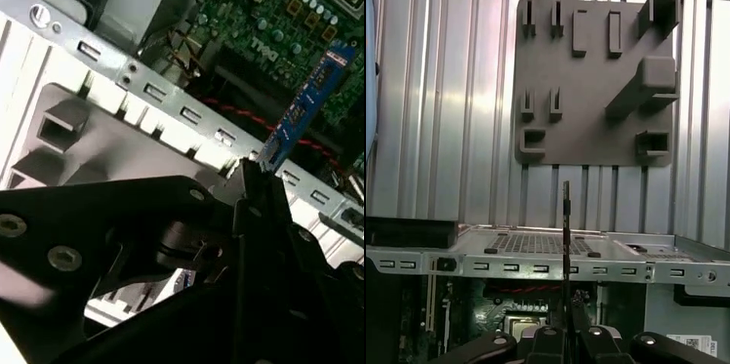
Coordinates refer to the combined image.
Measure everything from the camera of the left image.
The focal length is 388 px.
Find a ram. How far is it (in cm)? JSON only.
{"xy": [310, 100], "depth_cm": 15.1}
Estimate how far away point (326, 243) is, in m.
0.446
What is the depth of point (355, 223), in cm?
23.6
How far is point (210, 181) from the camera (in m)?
0.400
